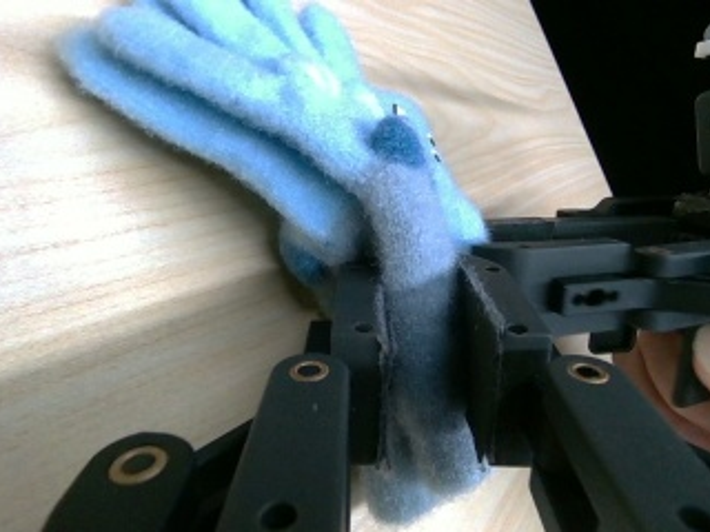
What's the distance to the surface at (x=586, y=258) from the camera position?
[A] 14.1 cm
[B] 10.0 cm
B
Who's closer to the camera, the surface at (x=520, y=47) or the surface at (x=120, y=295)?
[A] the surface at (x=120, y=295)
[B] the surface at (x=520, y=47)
A
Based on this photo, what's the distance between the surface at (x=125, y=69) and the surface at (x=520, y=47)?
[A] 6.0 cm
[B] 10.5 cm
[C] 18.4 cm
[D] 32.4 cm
D
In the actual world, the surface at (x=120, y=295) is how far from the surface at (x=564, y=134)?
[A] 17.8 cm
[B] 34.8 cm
B
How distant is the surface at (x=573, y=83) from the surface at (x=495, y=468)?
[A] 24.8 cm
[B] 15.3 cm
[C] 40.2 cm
C
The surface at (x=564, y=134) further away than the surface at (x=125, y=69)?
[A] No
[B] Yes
B
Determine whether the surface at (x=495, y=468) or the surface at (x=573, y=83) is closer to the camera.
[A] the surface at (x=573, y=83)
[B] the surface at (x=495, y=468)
B
